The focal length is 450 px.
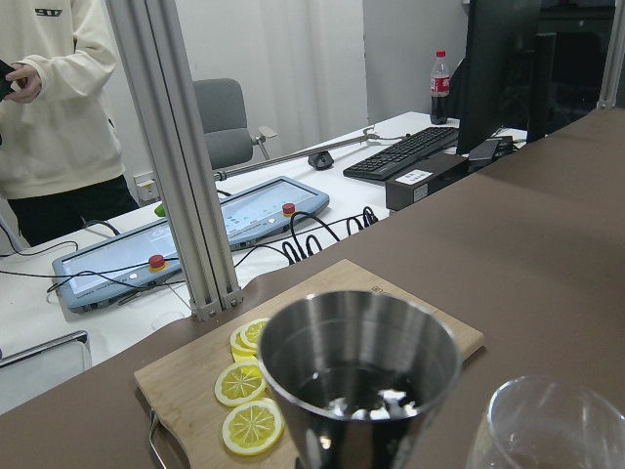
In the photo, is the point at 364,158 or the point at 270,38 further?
the point at 270,38

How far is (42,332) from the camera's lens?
809mm

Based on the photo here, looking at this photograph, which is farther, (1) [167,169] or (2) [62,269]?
(2) [62,269]

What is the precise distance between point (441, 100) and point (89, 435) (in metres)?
1.446

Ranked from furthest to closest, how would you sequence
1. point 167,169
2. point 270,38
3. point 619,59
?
point 270,38 → point 619,59 → point 167,169

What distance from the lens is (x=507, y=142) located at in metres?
1.234

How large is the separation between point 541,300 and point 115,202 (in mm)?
1270

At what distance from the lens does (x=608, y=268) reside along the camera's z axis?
0.622m

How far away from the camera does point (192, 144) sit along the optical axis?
520 millimetres

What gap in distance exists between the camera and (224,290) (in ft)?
2.010

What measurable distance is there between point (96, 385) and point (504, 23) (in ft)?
3.242

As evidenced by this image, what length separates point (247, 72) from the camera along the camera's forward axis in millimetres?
2693

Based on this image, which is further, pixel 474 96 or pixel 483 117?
pixel 483 117

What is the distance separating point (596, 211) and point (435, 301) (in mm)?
371

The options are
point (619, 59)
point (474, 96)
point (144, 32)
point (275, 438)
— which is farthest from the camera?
point (619, 59)

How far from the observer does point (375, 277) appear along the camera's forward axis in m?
0.636

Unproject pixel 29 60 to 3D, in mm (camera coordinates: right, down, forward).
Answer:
(-673, -421, 1072)

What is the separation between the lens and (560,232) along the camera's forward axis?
0.715 meters

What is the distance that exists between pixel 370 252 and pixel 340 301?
482mm

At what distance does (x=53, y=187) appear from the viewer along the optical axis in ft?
4.379

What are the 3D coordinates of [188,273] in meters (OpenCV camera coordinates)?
(-0.158, 0.046, 0.578)

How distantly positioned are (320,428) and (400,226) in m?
0.617

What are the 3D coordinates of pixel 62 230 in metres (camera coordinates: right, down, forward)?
(-0.788, -0.022, 1.424)
